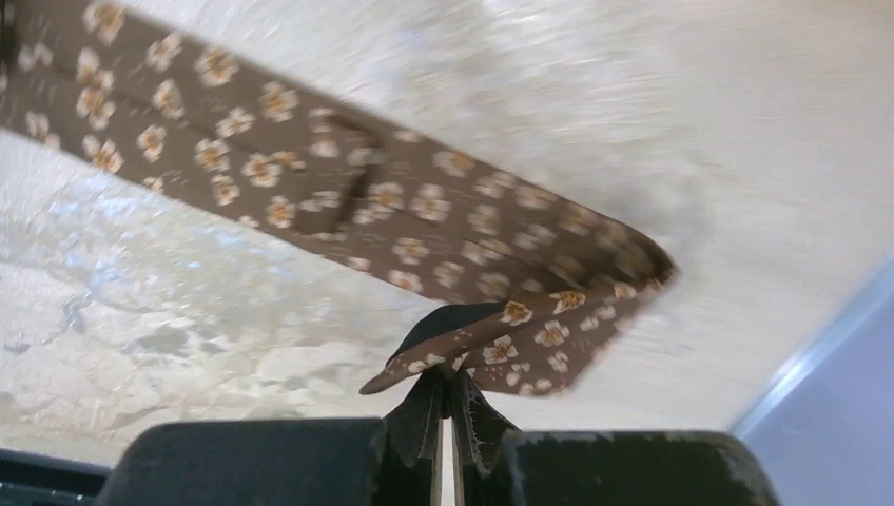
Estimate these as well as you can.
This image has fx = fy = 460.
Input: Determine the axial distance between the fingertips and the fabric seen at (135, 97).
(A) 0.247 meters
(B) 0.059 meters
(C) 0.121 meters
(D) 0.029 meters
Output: (B) 0.059 meters
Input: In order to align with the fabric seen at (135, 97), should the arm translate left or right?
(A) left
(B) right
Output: (A) left
